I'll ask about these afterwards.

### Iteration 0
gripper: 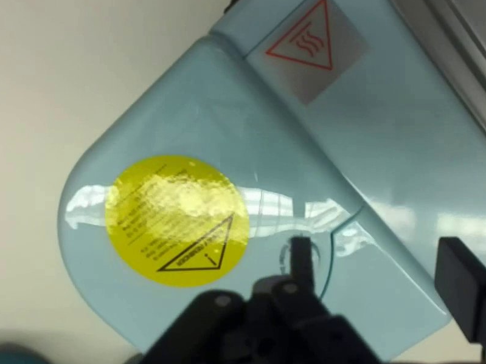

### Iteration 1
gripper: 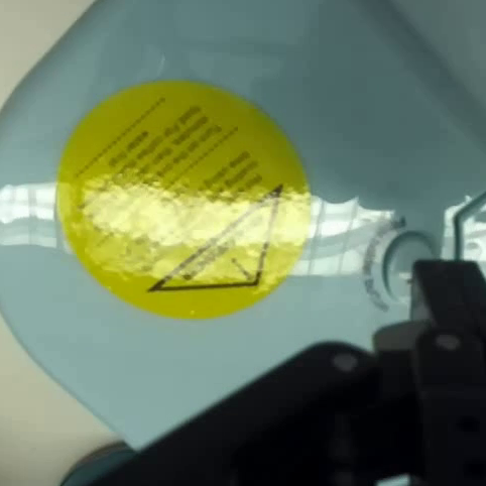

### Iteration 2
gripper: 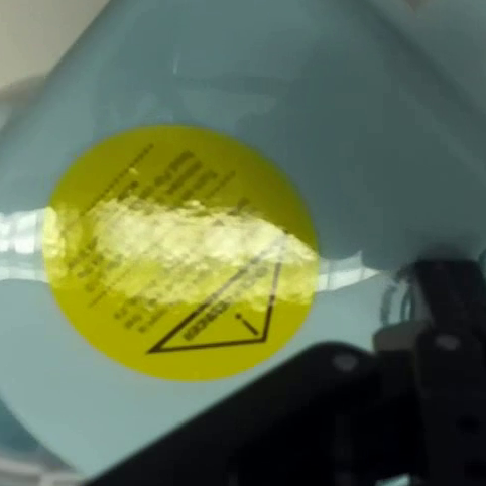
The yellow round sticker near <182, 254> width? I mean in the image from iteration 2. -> It's about 6.5 cm across.
